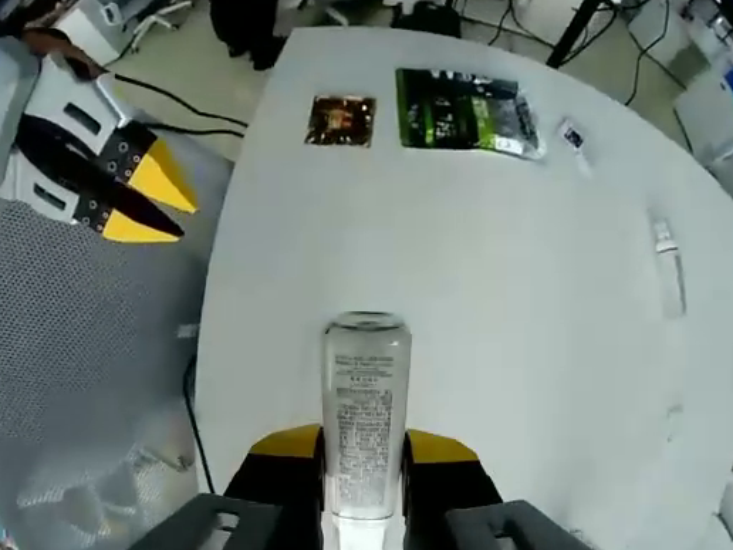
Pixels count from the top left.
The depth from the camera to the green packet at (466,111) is 0.258 m.
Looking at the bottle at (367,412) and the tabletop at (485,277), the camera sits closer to the bottle.
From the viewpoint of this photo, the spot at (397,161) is 0.252 m away.
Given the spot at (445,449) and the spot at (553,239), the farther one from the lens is the spot at (553,239).
